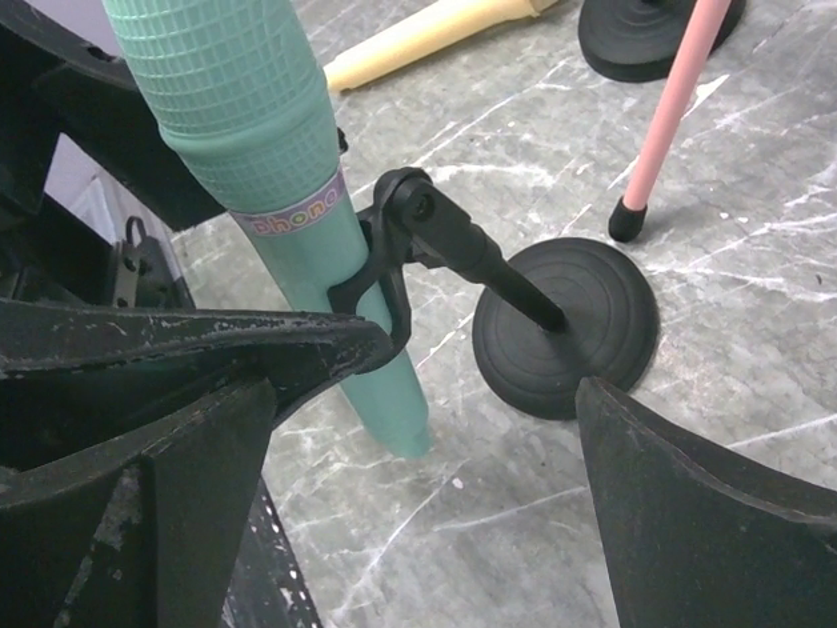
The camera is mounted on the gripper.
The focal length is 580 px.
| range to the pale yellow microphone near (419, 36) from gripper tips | 416 mm |
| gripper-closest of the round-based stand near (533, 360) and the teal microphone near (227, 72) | the teal microphone |
